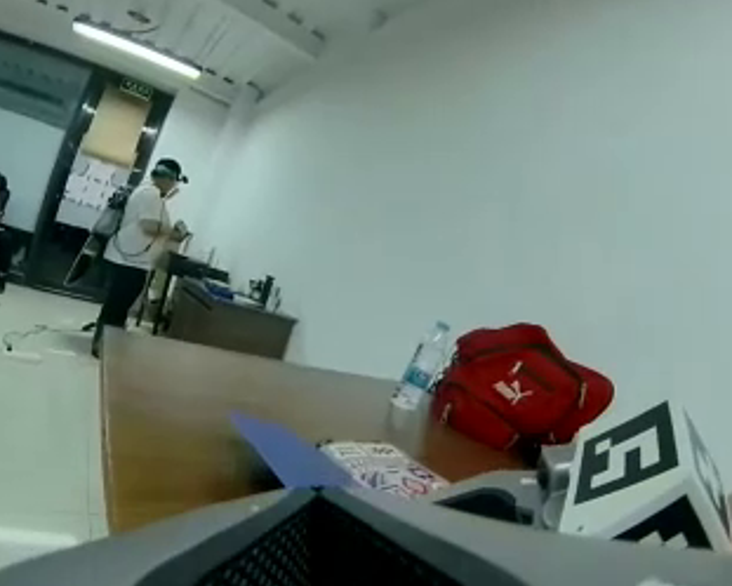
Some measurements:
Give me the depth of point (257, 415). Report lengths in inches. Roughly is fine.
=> approx. 17 inches
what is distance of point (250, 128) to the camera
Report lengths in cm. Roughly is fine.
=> approx. 320 centimetres
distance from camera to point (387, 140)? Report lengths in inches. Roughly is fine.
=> approx. 66 inches
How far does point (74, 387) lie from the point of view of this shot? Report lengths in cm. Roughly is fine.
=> approx. 145 centimetres
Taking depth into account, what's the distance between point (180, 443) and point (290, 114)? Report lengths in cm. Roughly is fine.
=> approx. 279 centimetres
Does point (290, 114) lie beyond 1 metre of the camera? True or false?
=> true
